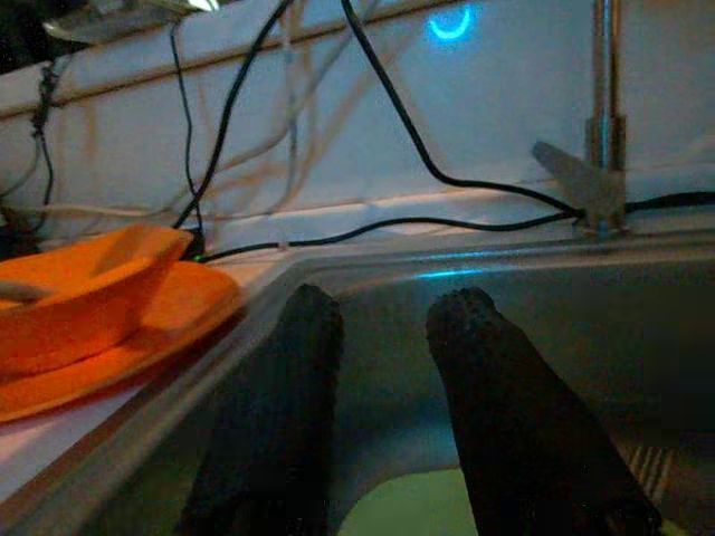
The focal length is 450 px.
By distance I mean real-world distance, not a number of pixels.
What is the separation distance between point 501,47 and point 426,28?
66 millimetres

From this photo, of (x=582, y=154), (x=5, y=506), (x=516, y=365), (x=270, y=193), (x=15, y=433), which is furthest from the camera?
(x=270, y=193)

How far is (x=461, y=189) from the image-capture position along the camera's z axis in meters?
0.423

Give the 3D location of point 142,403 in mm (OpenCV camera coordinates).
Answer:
(-114, 76, 235)

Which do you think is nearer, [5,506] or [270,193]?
[5,506]

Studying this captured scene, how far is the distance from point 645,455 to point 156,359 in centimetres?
34.8

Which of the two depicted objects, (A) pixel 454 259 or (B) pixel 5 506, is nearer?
(B) pixel 5 506

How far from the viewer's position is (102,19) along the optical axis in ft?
1.346

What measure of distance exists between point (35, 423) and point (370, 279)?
0.234 m

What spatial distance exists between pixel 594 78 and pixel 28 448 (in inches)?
16.26

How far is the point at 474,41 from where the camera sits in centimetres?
37.5

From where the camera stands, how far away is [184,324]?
319 millimetres

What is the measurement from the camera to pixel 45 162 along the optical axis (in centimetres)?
55.5

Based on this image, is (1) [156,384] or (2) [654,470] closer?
(1) [156,384]

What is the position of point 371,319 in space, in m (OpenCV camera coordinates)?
(0.012, 0.047, 0.357)

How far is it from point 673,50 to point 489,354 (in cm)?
38.0

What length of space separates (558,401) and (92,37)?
21.02 inches

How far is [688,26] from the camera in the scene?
1.072 feet

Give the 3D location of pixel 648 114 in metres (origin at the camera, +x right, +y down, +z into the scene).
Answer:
(0.235, -0.119, 0.356)

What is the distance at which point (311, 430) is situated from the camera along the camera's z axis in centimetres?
6.4

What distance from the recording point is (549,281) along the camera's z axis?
32.7 centimetres

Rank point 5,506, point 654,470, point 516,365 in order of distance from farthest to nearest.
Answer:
1. point 654,470
2. point 5,506
3. point 516,365

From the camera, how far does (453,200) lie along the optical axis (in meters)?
0.421
